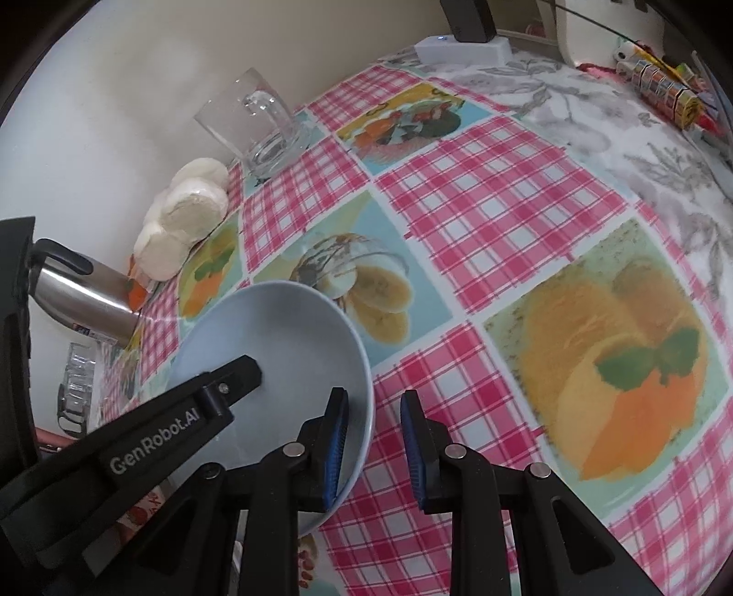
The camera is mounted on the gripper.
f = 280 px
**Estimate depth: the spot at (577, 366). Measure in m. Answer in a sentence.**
The z-distance from the camera to the spot at (577, 366) is 0.097m.

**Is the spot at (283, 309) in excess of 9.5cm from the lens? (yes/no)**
yes

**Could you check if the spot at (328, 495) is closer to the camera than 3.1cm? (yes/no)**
no

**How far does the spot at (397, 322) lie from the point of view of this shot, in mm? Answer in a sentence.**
Measured from the camera, the spot at (397, 322) is 143mm away.

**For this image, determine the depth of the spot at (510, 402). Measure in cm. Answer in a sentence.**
The spot at (510, 402) is at a depth of 10.7cm.

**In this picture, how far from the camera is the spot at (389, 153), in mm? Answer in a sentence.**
The camera is separated from the spot at (389, 153) by 188mm.

